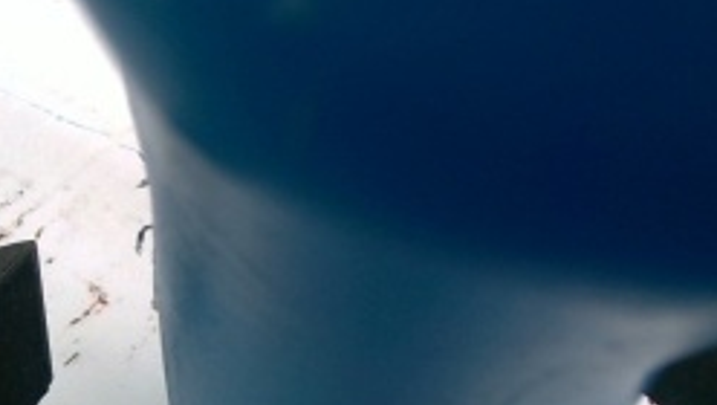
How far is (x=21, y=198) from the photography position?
8.08 inches

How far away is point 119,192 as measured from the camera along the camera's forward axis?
0.212 metres

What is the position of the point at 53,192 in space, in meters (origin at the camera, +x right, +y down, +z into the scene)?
(-0.106, -0.004, 0.208)

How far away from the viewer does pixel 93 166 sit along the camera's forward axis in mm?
220

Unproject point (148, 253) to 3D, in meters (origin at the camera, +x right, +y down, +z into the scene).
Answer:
(-0.067, 0.016, 0.194)

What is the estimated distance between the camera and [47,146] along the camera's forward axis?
0.225 m

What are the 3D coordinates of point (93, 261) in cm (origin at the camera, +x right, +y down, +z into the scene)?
(-8.3, 1.9, 18.9)

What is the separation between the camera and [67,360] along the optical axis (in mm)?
164

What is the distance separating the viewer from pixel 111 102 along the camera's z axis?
0.249 metres

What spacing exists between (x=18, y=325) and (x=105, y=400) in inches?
3.45

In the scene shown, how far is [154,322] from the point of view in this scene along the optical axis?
0.176 metres

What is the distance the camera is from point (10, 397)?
77 mm

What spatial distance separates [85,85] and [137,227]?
0.292 feet

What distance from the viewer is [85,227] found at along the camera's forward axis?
7.85 inches
